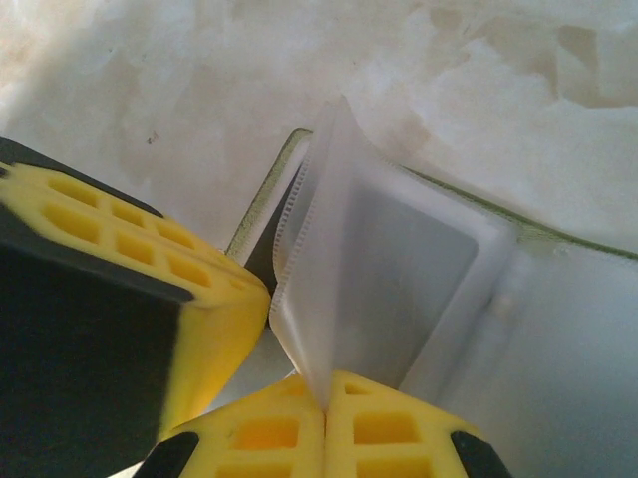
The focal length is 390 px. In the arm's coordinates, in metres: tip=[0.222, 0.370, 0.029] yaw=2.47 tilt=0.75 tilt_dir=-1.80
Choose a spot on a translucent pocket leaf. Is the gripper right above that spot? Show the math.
Translucent pocket leaf: at (329, 259)
Going straight down, the gripper lands at: (343, 382)
Offset right in the image ≈ 0.000 m
Offset up in the image ≈ 0.032 m
Image right, in the arm's axes = (cos(yaw), sin(yaw)) = (cos(2.47), sin(2.47)) = (-0.783, 0.622)
Image up, in the arm's axes = (-sin(yaw), cos(yaw)) = (-0.622, -0.783)
Move = offset right × image right + offset up × image up = 0.000 × (-0.783, 0.622) + 0.032 × (-0.622, -0.783) = (-0.020, -0.025) m
New position = tip + move = (0.222, 0.370) + (-0.020, -0.025) = (0.202, 0.345) m
Length of the move = √((-0.020)² + (-0.025)²) = 0.032 m
Lined up (within 0.02 m)? 0.032 ≥ 0.02, so no
